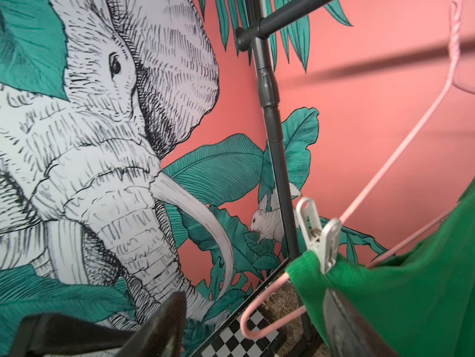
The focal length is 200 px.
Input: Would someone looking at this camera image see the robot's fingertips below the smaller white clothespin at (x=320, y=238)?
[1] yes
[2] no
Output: [1]
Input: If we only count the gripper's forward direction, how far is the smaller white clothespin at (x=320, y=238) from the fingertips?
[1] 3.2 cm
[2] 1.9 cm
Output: [1]
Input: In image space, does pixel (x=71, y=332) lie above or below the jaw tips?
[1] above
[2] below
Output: [2]
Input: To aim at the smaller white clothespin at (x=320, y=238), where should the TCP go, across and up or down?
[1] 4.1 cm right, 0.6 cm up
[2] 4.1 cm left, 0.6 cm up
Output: [1]
